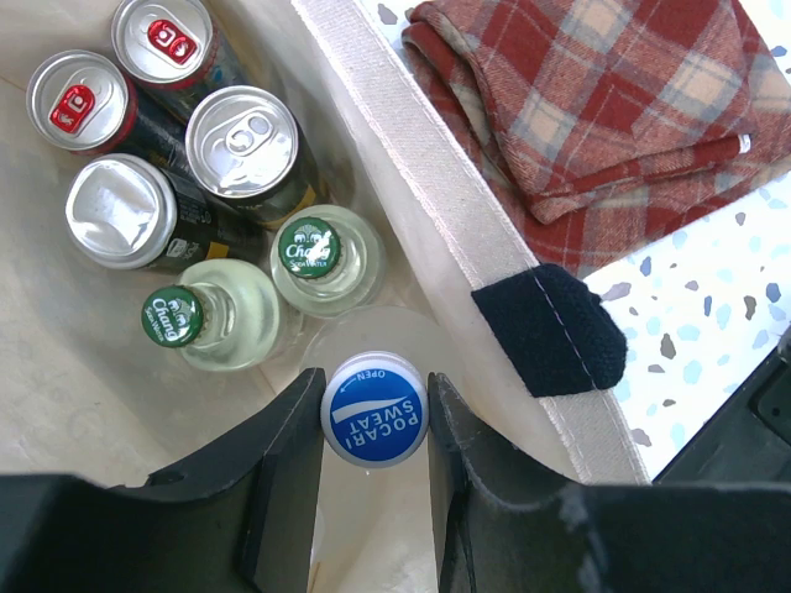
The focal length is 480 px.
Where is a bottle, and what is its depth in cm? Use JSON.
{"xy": [224, 315], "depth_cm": 22.8}
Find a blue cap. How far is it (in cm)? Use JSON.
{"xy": [375, 404], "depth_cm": 12.7}
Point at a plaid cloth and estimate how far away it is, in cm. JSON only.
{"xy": [602, 114], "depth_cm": 35.3}
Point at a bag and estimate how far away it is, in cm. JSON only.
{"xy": [100, 407], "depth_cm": 20.4}
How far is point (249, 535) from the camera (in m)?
0.071
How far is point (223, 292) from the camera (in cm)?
23.5
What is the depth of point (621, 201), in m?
0.367
